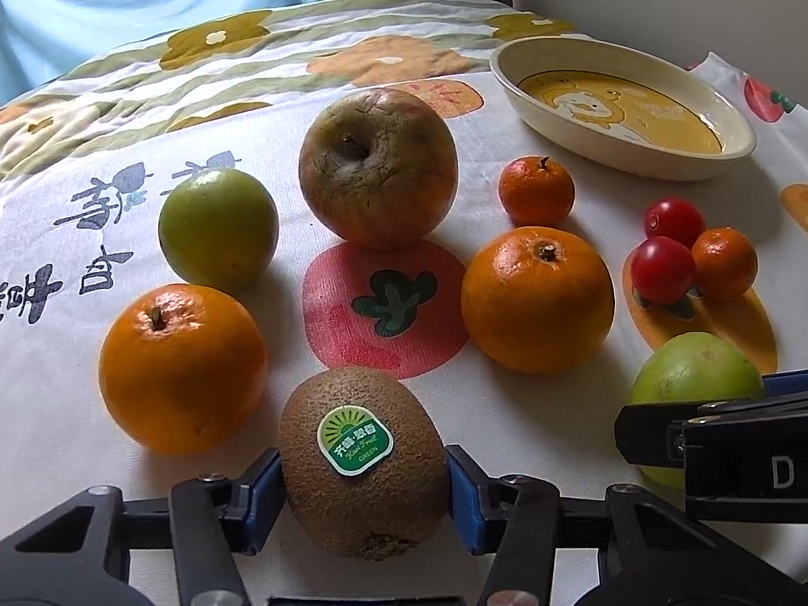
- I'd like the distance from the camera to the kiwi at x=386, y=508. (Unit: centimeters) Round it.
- about 12 centimeters
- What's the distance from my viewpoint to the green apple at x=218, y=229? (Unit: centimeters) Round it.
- about 20 centimeters
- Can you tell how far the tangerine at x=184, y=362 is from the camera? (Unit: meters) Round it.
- about 0.15 meters
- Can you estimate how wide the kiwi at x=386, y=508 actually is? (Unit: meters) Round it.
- about 0.04 meters
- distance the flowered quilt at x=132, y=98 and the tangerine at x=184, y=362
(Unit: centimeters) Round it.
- about 97 centimeters
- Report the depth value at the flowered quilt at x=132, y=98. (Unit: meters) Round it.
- about 0.86 meters
